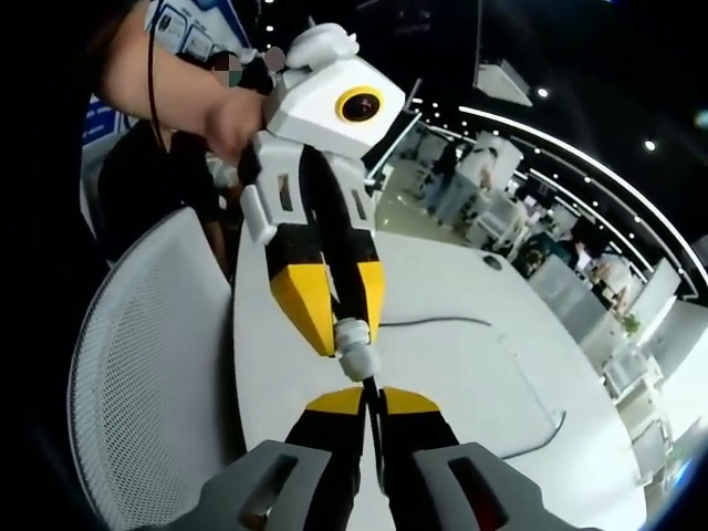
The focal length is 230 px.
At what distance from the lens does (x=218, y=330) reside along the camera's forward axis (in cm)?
28.6

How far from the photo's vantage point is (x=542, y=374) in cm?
46.2

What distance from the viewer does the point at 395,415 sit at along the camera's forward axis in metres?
0.076

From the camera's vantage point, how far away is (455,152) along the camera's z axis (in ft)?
11.472

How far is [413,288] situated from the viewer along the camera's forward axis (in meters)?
0.552

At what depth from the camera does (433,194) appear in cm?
389.9

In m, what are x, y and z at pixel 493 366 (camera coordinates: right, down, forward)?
(0.285, 0.202, 0.430)

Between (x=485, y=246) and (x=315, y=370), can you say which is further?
(x=485, y=246)

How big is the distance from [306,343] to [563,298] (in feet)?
3.791

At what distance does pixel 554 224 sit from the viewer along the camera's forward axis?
2.974m

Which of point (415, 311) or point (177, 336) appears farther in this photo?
point (415, 311)

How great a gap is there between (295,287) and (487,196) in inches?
141.07

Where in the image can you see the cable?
[376, 427]

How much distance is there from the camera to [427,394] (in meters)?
0.332

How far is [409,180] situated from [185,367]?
5.156 meters

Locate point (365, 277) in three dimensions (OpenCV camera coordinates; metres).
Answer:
(0.001, 0.001, 0.134)

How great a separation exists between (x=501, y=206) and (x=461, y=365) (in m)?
2.909

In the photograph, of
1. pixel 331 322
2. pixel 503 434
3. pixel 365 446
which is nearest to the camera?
pixel 331 322
